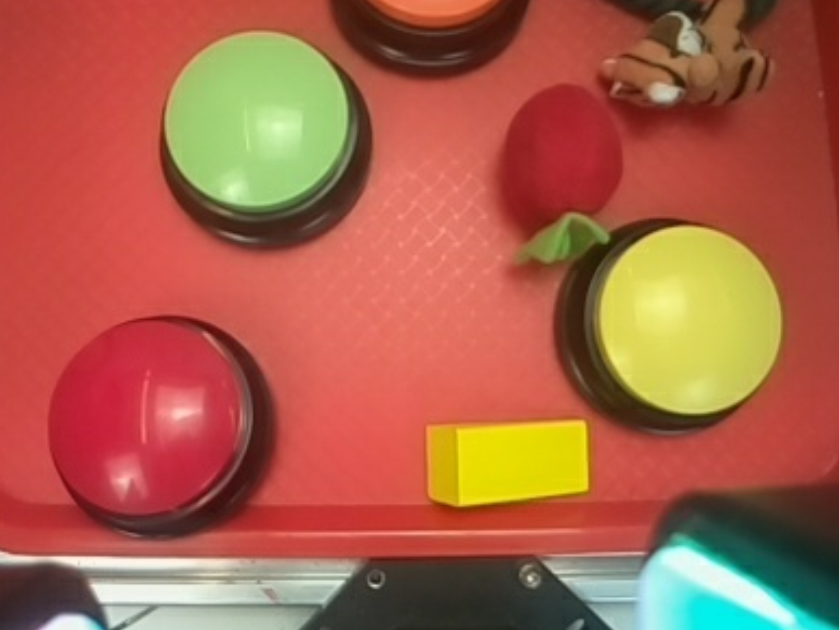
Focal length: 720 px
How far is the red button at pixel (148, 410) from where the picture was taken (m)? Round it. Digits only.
0.25
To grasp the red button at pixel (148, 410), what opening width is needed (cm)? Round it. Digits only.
7
